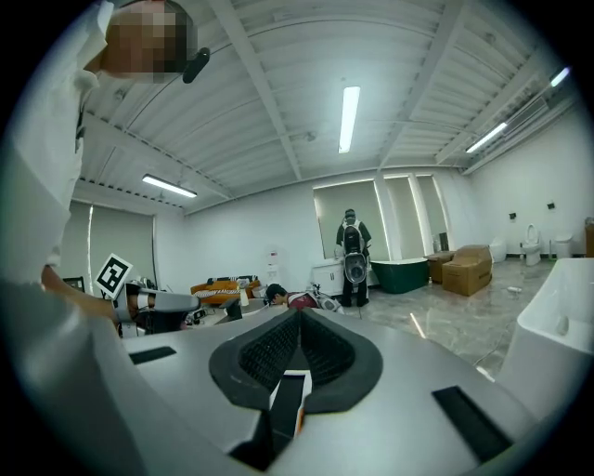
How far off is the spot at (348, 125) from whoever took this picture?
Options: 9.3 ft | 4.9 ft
4.9 ft
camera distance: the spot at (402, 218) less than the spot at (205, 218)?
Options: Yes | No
Yes
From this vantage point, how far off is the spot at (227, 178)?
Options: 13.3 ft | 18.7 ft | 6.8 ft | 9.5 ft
9.5 ft
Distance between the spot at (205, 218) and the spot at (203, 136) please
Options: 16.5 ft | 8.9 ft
8.9 ft
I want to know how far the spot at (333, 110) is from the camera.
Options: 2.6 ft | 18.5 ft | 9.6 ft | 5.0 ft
5.0 ft
